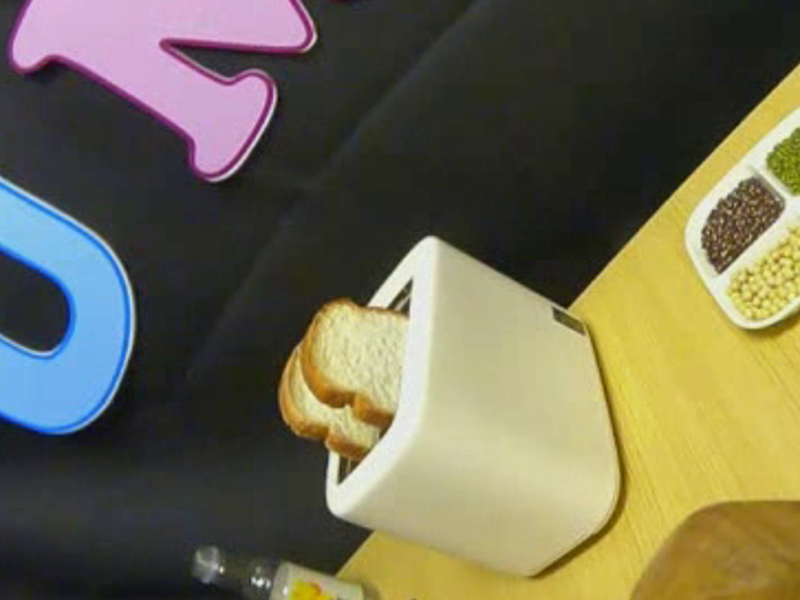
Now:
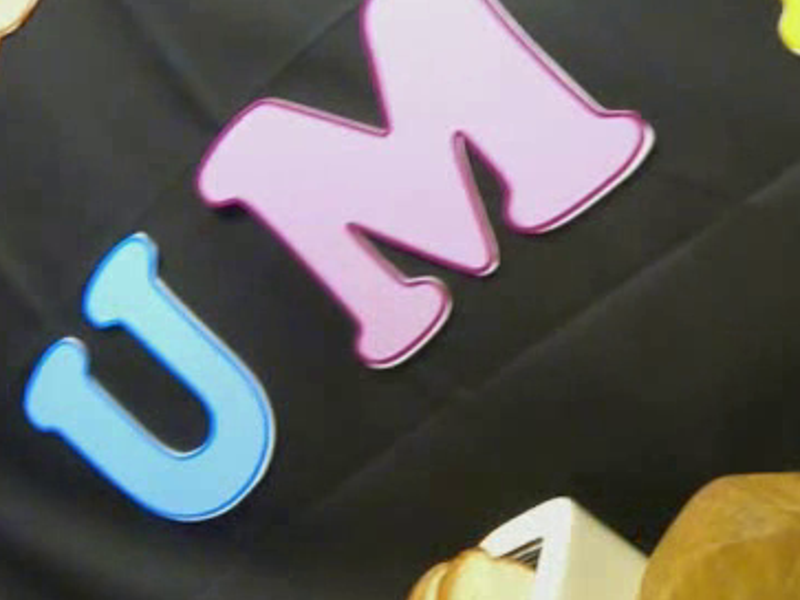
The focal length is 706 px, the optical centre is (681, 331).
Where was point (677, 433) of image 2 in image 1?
[541, 159]
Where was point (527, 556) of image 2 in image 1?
[399, 303]
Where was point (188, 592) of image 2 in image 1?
[104, 515]
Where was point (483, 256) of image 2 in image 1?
[302, 33]
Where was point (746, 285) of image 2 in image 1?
[571, 9]
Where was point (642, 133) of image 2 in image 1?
out of view
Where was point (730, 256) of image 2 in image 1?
out of view
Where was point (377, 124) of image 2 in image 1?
out of view
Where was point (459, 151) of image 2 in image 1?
out of view
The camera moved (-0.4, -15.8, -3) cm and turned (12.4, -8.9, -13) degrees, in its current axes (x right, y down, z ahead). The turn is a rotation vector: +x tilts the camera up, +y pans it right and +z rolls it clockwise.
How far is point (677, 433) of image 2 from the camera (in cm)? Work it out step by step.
In image 1: (541, 159)
Lens distortion: too large to triangulate
Estimated depth ≈ 72.7 cm
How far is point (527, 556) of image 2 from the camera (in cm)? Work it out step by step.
In image 1: (399, 303)
Lens distortion: too large to triangulate
Estimated depth ≈ 53.2 cm
